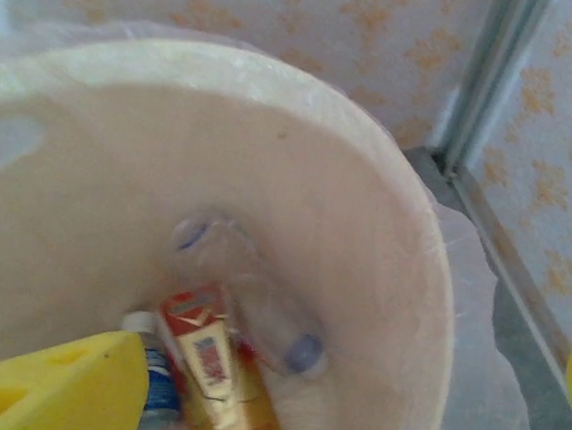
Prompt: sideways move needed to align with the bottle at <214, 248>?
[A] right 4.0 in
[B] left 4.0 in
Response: B

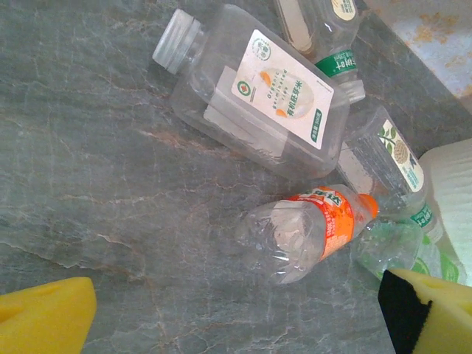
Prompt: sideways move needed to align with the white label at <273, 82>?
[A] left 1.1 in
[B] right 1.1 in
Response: B

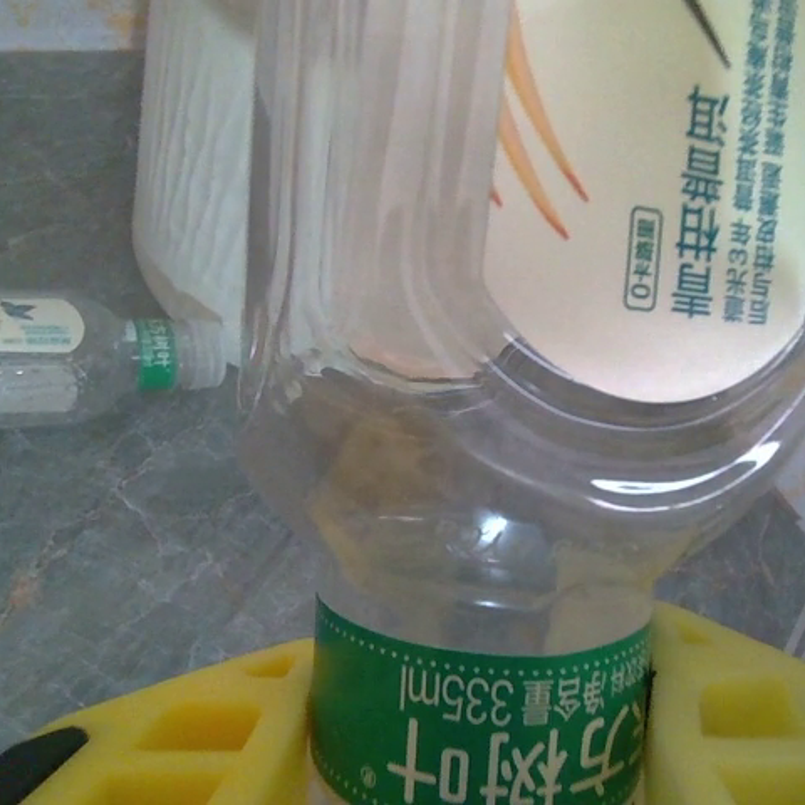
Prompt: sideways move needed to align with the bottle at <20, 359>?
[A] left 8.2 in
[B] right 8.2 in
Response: A

